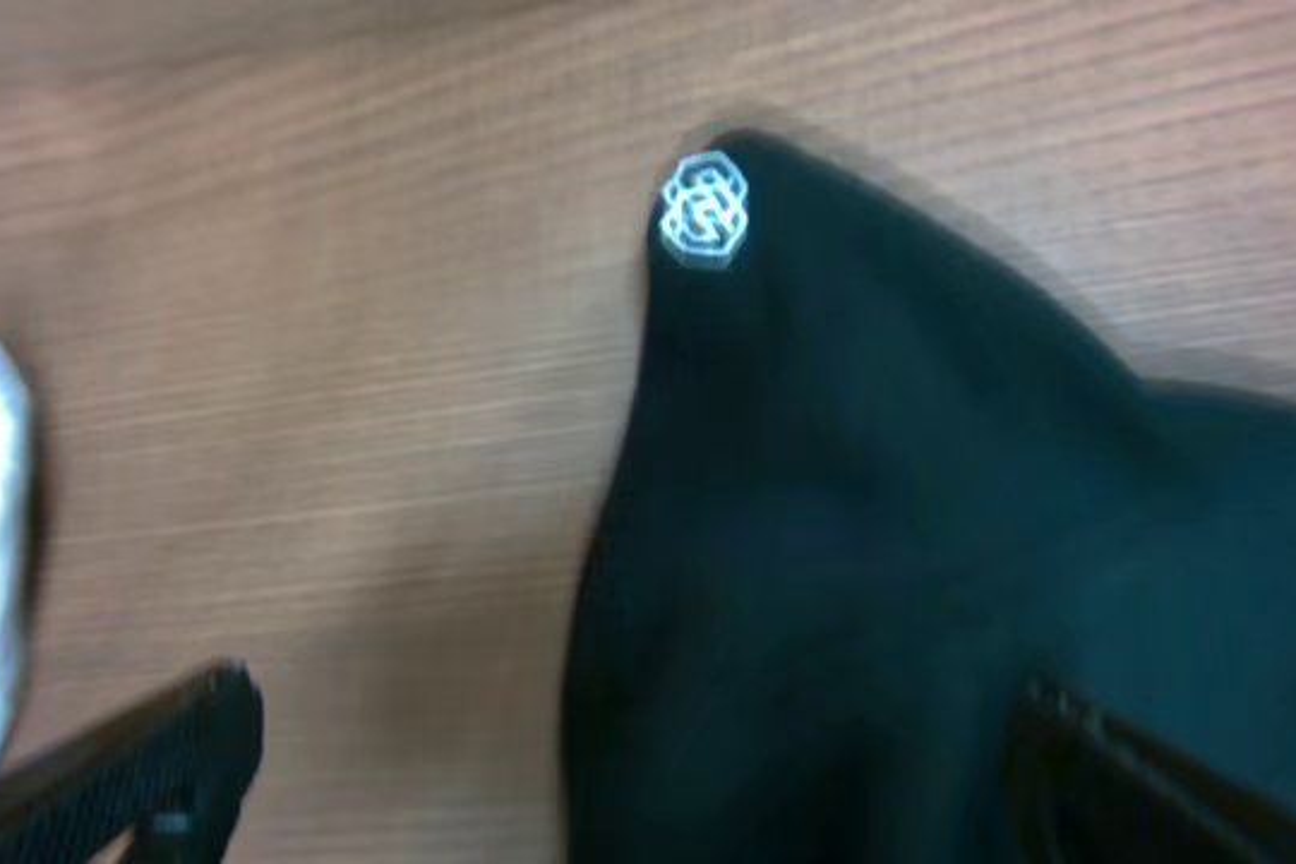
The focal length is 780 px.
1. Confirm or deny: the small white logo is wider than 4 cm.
Nope.
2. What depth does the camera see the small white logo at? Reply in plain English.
20.1 cm from the camera.
